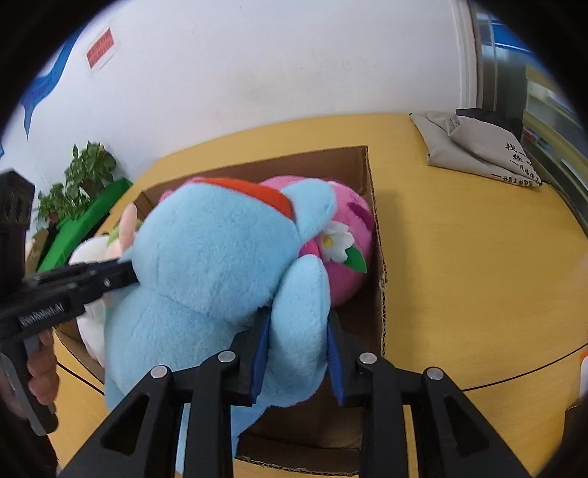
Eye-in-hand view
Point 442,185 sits 329mm from the camera.
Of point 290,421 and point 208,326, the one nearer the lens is point 208,326.
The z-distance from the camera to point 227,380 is 65mm.
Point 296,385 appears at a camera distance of 91mm.
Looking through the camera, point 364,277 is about 184mm away.
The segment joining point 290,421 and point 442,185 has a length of 417mm.
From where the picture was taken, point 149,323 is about 104mm away.
